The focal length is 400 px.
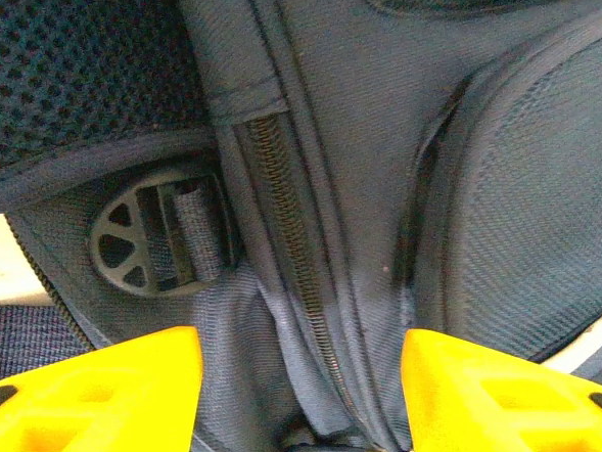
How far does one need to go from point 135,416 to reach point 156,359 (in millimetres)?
15

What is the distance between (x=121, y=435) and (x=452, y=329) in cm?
8.8

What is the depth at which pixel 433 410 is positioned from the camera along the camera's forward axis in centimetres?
7.5

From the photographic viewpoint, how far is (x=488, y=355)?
7.7 centimetres

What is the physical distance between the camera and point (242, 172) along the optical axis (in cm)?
9.9

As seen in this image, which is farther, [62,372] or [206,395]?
[206,395]

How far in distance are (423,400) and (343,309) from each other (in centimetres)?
3.6

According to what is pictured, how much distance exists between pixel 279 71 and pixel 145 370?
6.8 cm

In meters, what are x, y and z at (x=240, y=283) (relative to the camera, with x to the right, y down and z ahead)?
(-0.018, 0.017, 0.119)

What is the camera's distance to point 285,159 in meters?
0.097

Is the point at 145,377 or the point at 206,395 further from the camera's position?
the point at 206,395

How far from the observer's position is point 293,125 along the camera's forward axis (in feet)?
0.311

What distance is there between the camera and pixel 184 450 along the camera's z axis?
3.32 inches

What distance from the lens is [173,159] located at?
10.0cm

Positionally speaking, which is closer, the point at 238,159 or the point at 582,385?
the point at 582,385

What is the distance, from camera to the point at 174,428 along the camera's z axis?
3.05 inches

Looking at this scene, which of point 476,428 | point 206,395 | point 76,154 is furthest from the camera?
point 206,395

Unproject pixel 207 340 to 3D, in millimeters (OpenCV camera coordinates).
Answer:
(-27, 33, 116)

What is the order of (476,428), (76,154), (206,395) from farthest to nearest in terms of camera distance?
(206,395) > (76,154) > (476,428)

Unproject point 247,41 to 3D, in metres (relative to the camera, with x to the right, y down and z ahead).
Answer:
(-0.012, -0.041, 0.088)

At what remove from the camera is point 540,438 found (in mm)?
60
